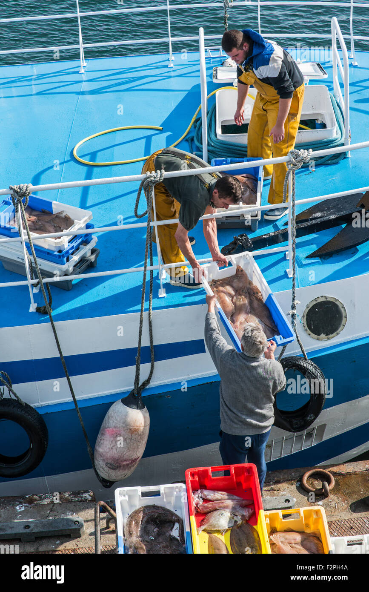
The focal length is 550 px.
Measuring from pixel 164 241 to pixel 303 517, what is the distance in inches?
99.6

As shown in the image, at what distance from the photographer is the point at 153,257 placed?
5.41 meters

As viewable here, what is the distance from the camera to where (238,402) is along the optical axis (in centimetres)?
414

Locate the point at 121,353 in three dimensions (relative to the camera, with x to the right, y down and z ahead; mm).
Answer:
(-535, 493, 4676)

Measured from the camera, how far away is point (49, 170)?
6.29m

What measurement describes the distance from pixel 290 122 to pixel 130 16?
12590 mm

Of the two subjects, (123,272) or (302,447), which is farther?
(302,447)

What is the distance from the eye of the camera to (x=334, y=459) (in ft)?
19.1

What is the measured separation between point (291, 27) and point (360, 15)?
7.75 feet

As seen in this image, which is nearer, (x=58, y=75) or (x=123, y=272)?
(x=123, y=272)

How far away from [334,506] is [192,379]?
183 centimetres

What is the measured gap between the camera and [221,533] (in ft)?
12.5

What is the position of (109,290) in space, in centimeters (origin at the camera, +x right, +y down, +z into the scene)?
(-69, -5, 502)

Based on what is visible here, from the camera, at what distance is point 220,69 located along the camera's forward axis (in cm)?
714

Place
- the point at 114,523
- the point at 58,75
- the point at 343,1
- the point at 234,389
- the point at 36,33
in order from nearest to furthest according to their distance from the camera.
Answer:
1. the point at 234,389
2. the point at 114,523
3. the point at 58,75
4. the point at 36,33
5. the point at 343,1

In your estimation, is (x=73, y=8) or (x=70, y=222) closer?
(x=70, y=222)

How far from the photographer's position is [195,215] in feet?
14.0

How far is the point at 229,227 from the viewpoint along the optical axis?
5.54m

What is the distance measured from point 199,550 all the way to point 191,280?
2.23 meters

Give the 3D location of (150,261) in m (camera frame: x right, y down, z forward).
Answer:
(-0.29, -0.29, 4.62)

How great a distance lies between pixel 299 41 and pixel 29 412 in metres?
13.4

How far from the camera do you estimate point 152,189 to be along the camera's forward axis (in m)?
4.23

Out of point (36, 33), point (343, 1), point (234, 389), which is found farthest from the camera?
point (343, 1)
